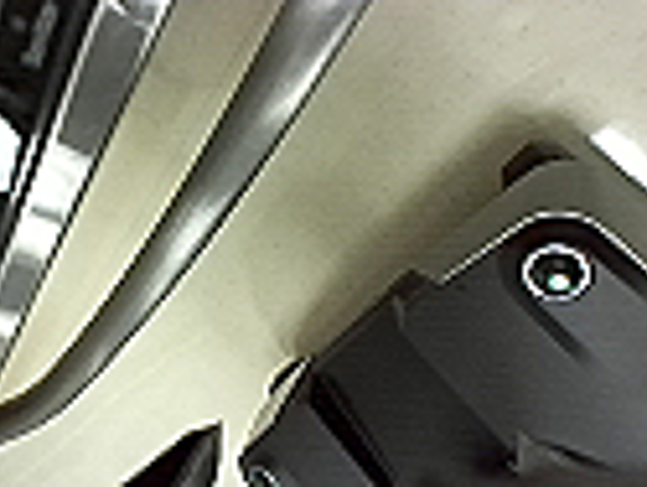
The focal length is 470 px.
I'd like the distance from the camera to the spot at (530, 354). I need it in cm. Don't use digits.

Forty-eight centimetres.

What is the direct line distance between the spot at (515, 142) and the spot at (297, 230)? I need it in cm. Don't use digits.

Forty centimetres.

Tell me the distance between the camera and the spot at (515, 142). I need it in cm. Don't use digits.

Sixty-eight centimetres.

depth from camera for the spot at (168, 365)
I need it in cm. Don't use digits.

One hundred twenty centimetres.

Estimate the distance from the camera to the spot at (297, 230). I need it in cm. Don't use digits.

Eighty-eight centimetres.

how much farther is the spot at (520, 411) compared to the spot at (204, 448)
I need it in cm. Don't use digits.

Thirty-nine centimetres.

